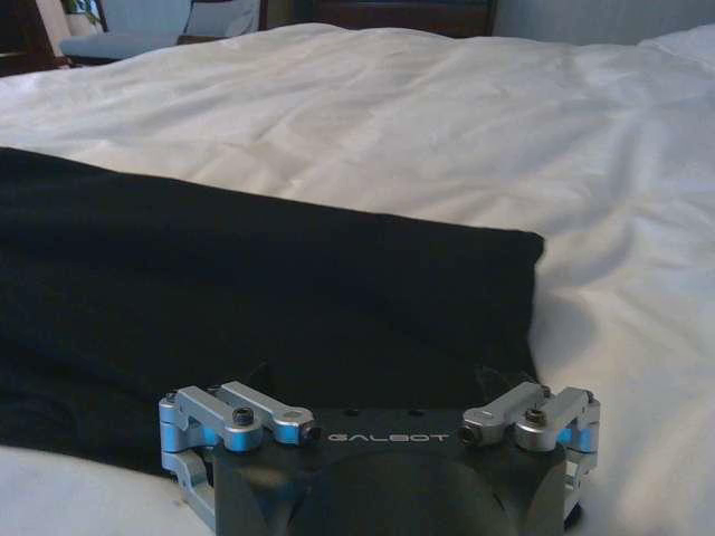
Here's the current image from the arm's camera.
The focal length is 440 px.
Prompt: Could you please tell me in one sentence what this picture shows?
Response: A robot gripper is positioned in front of a piece of black fabric lying on a bed with white bedding.

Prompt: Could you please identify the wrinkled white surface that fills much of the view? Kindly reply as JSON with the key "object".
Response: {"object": "bed with white bedding"}

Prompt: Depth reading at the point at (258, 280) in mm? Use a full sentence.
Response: Relative to the camera, the point at (258, 280) sits at a depth of 252mm.

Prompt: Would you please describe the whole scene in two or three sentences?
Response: A dark piece of fabric is spread out on a bed covered in rumpled white bedding, with a gripper with silver linkages in the foreground. In the background there is a seat with light cushions and some dark wooden furniture against a pale wall.

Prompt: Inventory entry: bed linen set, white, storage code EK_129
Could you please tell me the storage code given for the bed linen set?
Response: EK_129

